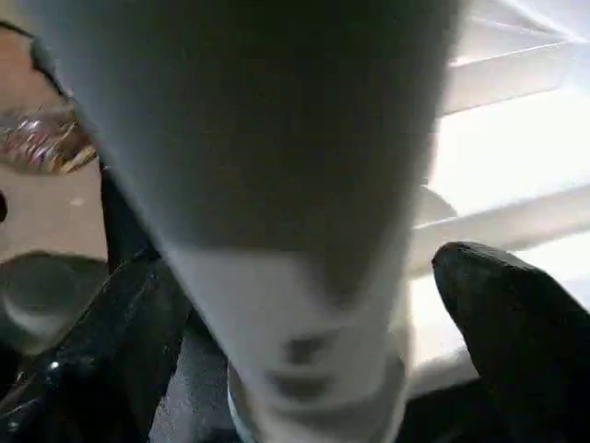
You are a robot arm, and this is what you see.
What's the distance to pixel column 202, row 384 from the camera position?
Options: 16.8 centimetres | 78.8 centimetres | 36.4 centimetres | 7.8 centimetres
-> 16.8 centimetres
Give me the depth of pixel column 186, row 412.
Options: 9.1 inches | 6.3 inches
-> 6.3 inches
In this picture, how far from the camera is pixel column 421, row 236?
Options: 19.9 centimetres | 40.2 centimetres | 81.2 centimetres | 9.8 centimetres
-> 19.9 centimetres
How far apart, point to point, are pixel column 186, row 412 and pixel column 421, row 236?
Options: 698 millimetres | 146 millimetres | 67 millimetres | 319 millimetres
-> 146 millimetres
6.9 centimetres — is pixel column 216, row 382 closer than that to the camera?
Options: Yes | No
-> No
